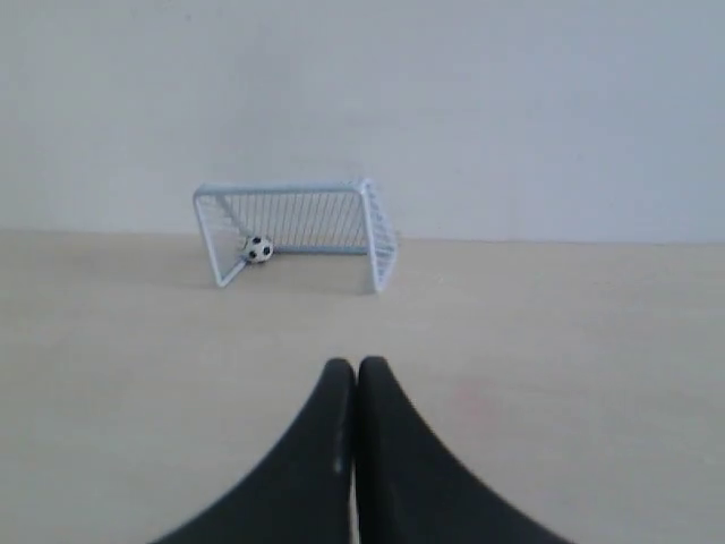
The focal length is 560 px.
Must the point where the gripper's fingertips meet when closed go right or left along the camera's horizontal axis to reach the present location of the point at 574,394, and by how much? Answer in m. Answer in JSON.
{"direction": "right", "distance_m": 0.168}

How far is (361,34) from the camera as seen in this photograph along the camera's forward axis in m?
0.585

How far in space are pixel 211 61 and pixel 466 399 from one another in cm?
47.2

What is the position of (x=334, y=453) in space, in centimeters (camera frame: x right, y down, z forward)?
(-0.4, 2.9, 7.9)

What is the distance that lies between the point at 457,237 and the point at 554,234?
4.40 inches

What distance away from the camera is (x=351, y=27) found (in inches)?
23.03

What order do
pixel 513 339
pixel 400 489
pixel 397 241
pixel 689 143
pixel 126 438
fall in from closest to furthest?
pixel 400 489 → pixel 126 438 → pixel 513 339 → pixel 689 143 → pixel 397 241

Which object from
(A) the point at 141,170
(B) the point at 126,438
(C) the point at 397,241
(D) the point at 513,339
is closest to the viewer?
(B) the point at 126,438

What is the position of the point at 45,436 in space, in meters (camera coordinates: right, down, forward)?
(-0.271, 0.161, 0.485)

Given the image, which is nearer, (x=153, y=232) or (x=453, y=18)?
(x=453, y=18)

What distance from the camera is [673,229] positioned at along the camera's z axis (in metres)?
0.601

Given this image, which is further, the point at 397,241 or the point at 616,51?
the point at 397,241

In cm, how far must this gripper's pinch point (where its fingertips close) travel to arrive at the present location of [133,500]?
36.9

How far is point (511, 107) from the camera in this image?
0.581 meters

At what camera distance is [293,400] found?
1.574ft

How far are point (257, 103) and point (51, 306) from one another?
1.157 feet

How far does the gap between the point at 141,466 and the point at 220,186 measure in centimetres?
28.8

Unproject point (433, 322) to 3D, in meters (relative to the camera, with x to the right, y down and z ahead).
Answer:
(0.071, 0.072, 0.550)

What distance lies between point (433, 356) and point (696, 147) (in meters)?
0.331

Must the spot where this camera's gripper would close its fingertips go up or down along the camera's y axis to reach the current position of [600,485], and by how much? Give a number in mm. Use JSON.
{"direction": "down", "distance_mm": 122}

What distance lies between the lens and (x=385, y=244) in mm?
648

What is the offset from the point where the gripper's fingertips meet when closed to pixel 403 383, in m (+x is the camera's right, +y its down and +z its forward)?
(0.037, 0.083, 0.358)

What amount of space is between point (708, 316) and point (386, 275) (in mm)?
310

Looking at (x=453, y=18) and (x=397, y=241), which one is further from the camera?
(x=397, y=241)

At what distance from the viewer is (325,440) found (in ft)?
0.271

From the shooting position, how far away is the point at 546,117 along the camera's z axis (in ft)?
1.892

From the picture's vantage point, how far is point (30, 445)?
0.478 metres
